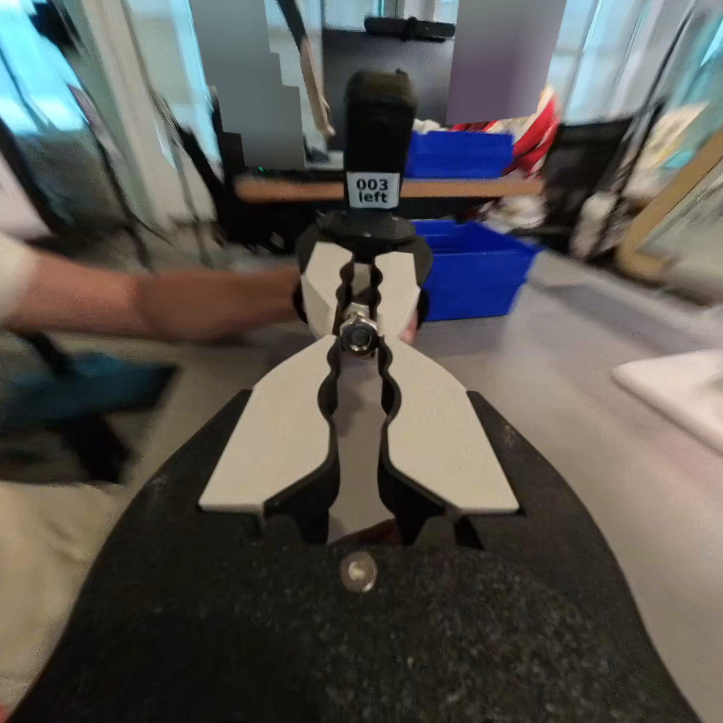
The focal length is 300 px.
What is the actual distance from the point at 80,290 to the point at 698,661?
1.861 ft

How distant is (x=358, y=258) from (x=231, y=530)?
0.655 ft

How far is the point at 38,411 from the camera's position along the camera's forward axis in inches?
14.11

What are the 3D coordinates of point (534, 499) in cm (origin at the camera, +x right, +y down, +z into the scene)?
(3.7, 2.9, 6.4)

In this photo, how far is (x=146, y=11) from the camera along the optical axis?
3.404 m

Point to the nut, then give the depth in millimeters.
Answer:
(358, 337), 134 millimeters

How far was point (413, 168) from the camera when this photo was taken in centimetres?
80.5

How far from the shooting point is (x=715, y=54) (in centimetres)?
421.0

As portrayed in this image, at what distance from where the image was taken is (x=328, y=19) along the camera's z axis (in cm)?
367.5

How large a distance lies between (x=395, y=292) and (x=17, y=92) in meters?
5.246

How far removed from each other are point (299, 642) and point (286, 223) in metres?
1.093

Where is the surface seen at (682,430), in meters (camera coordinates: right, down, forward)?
(0.294, 0.063, 0.277)

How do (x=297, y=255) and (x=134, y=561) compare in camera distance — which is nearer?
(x=134, y=561)

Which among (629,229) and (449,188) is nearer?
(629,229)

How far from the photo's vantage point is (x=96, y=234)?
11.397 feet

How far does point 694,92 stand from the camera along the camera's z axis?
14.697 ft

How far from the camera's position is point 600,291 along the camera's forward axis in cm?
55.4

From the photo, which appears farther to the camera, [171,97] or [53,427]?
[171,97]
